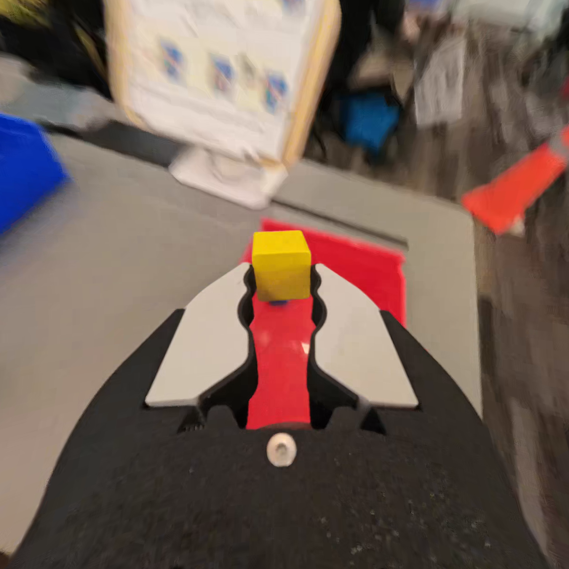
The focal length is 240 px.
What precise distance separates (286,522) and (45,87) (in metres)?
1.047

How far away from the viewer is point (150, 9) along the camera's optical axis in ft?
1.142

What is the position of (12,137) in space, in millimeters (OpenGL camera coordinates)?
(-516, 278, -453)

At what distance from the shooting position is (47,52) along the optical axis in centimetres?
93.0

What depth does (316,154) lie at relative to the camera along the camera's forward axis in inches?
69.75

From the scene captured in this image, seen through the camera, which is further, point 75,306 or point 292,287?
point 75,306

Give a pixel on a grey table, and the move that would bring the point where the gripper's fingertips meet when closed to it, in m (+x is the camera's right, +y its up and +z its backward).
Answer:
(108,277), offset (-0.292, 0.002, -0.253)

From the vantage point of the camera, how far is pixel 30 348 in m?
0.333

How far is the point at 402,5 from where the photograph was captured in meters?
1.190

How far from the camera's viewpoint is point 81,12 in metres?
1.000

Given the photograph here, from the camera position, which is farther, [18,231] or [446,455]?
[18,231]

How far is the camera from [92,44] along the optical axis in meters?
1.064

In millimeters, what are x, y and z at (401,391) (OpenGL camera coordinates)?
(32, -29, -65)

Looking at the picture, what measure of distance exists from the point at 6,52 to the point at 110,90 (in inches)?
14.01

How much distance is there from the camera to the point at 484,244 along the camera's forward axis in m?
1.435

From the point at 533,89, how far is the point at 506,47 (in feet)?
4.500

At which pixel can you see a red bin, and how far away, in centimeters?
(363, 265), 37.3 centimeters

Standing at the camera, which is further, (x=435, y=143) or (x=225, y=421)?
(x=435, y=143)

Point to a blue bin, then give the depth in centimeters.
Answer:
(21, 166), 41.4 centimeters

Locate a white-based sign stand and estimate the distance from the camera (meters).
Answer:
(221, 178), 0.532 meters

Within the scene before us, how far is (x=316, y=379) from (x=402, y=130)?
2575 mm
